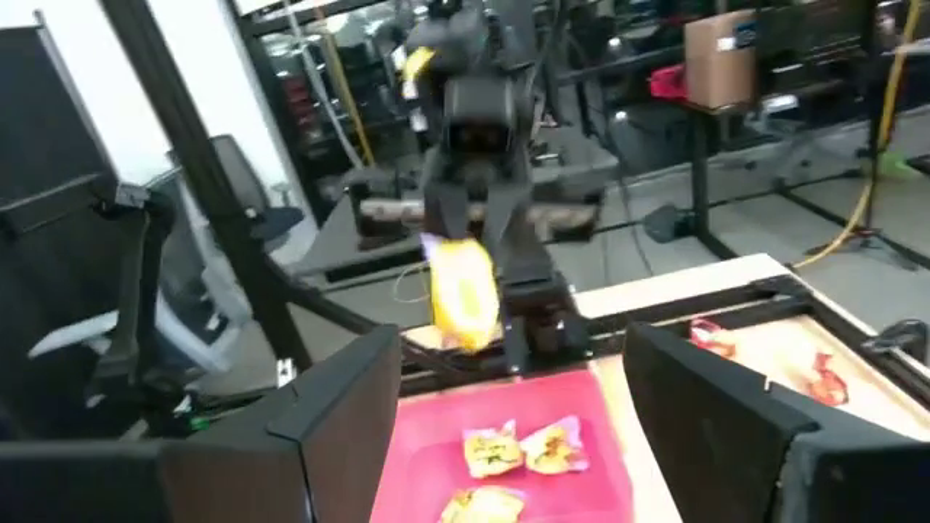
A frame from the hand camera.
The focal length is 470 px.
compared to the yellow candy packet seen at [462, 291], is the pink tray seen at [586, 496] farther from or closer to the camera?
farther

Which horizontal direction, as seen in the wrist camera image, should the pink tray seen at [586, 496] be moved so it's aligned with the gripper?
left

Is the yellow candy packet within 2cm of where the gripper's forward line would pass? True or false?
false

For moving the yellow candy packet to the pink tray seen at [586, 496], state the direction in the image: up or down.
down

